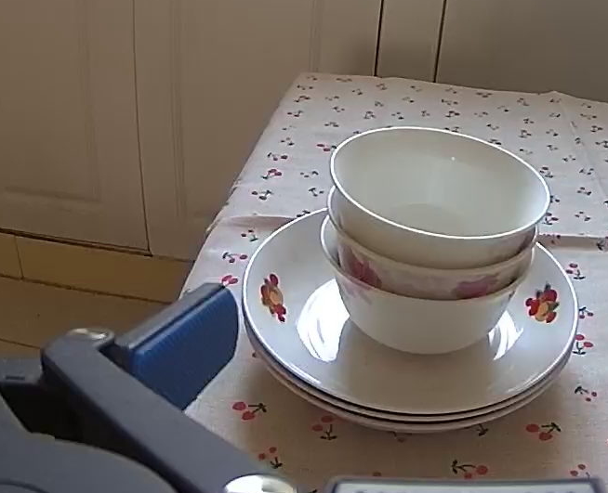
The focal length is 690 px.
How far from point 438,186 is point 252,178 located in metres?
0.196

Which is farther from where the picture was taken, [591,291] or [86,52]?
[86,52]

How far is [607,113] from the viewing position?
69.1 cm

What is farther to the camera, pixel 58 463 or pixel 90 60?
pixel 90 60

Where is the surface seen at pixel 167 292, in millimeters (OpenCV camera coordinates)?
(-254, 90, 1273)

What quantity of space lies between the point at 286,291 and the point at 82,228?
0.910 m

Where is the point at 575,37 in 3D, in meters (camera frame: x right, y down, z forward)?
(0.387, -0.298, 0.909)

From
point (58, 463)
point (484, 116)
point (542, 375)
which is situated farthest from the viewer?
point (484, 116)

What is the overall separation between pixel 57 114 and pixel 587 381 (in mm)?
982

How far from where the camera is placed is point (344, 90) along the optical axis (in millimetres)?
720

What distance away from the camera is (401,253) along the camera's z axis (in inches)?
13.76

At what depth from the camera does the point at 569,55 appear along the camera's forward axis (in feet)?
3.035

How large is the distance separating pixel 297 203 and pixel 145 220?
71.4 cm

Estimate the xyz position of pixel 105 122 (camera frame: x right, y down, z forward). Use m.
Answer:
(-0.332, -0.191, 1.102)

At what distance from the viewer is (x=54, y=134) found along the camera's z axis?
44.51 inches

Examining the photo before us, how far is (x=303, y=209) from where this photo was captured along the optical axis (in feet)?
1.730

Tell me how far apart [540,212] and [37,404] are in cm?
29.8

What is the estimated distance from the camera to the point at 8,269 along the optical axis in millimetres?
1315

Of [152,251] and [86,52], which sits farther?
[152,251]

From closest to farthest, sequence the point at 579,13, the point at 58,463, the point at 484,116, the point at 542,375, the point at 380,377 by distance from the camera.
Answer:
1. the point at 58,463
2. the point at 542,375
3. the point at 380,377
4. the point at 484,116
5. the point at 579,13

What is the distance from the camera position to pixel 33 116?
3.669 feet

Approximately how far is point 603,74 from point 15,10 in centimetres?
93.6

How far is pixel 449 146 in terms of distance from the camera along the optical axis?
0.413 meters
